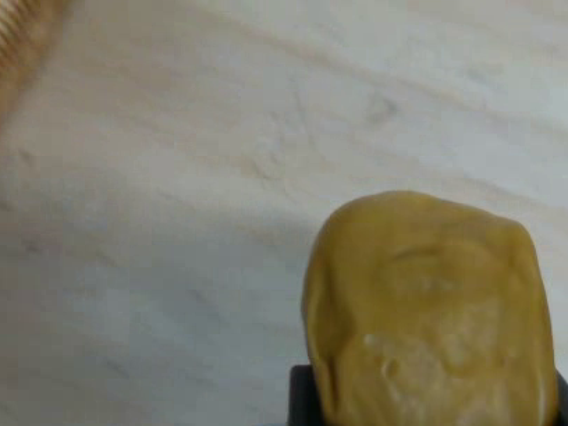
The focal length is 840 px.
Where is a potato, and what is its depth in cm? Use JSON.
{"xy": [432, 361], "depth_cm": 15.6}
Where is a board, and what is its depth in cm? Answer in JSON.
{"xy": [258, 227], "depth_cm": 27.7}
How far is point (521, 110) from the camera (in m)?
0.28
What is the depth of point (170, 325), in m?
0.28
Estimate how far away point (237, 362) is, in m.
0.27
